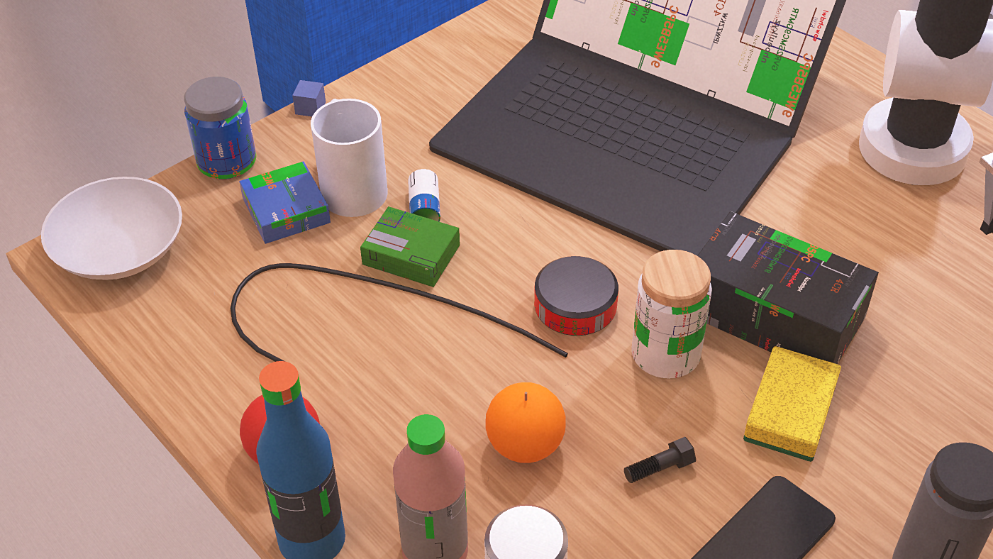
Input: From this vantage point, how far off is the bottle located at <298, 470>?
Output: approx. 1.07 m
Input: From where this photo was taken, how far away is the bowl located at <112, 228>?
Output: approx. 1.46 m
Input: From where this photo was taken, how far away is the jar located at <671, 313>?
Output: approx. 1.24 m
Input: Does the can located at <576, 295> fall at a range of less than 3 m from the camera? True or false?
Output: true
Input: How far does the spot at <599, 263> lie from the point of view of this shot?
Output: approx. 1.37 m
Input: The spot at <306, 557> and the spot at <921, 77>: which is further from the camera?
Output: the spot at <921, 77>
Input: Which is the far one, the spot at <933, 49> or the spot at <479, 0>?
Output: the spot at <479, 0>
